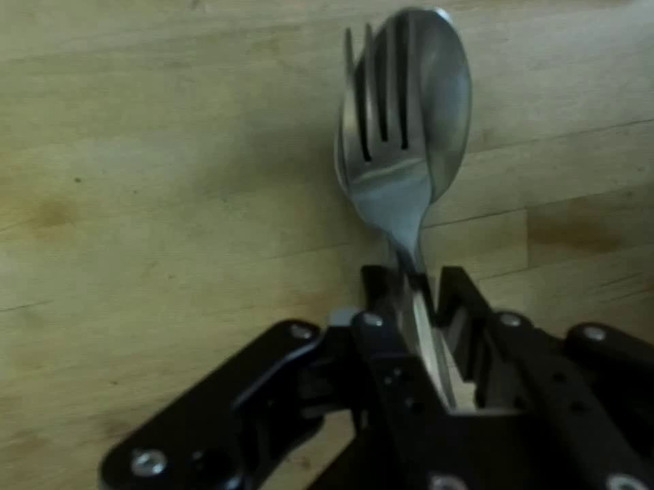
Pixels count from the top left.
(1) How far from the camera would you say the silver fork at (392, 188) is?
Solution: about 154 millimetres
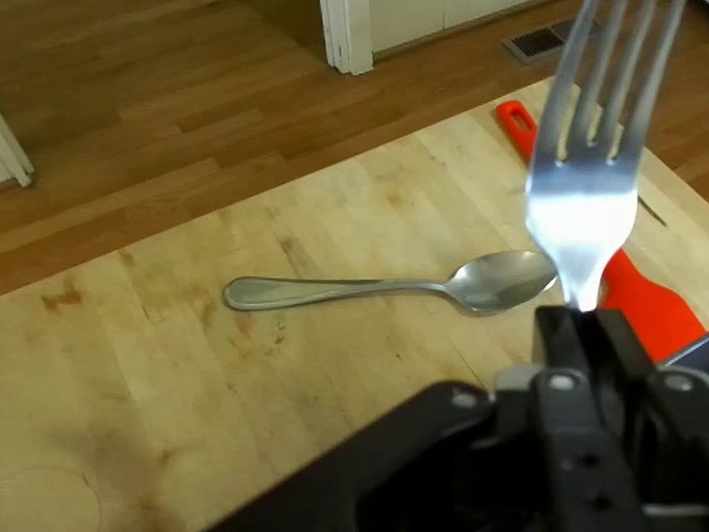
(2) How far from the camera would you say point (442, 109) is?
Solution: about 1871 millimetres
